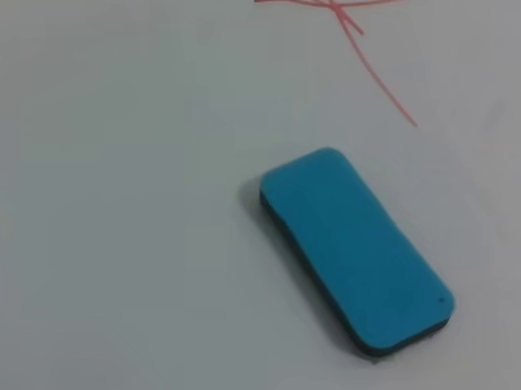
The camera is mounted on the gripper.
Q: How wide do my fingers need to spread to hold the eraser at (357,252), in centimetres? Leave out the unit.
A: 4.7
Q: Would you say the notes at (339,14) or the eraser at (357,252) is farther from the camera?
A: notes
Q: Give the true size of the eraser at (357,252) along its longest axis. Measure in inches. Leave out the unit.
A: 4.1
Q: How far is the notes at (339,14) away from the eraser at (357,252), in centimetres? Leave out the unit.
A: 15.3
